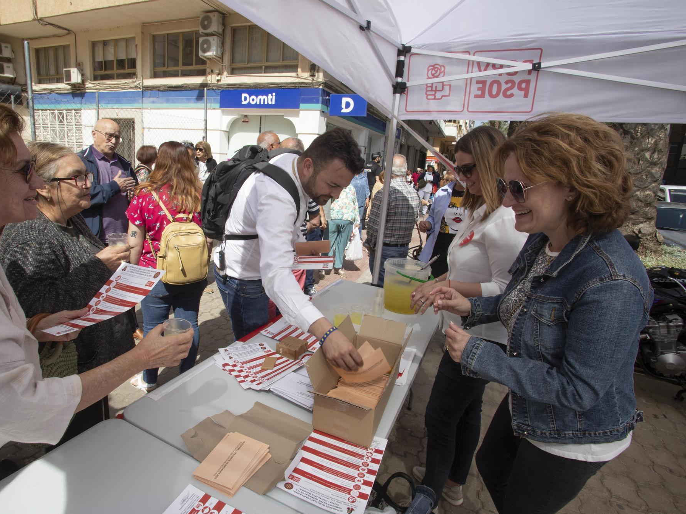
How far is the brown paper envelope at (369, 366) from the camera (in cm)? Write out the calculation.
Edge pixels: (341, 379), (381, 348)
True span ≈ 18.2 cm
Span in the image = √((381 - 341)² + (379 - 348)²) = 51 px
Focal length ≈ 370 px
Distance = focal length · true span / span in the image = 370 · 18.2 / 51 = 132.0 cm
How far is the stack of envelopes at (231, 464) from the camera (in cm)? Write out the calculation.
Edge pixels: (253, 438), (210, 486)
True span ≈ 19.0 cm
Span in the image = √((253 - 210)² + (486 - 438)²) = 64 px
Distance = focal length · true span / span in the image = 370 · 19.0 / 64 = 109.8 cm
